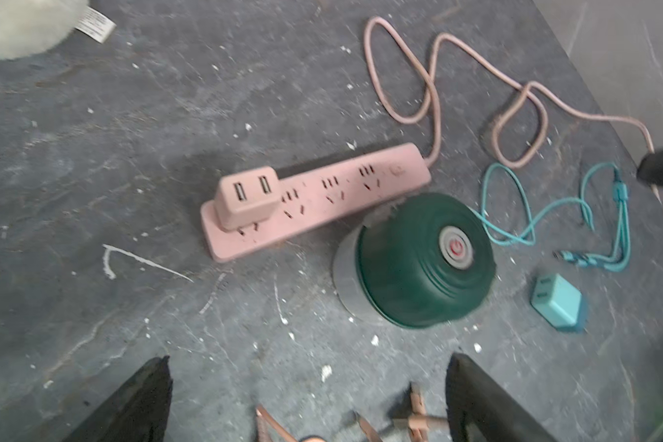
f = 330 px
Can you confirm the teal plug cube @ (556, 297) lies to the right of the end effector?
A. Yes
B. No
A.
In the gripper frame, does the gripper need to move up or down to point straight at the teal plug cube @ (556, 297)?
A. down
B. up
A.
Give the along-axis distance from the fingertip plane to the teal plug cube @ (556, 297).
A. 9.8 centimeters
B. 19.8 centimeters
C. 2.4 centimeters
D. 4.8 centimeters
B.
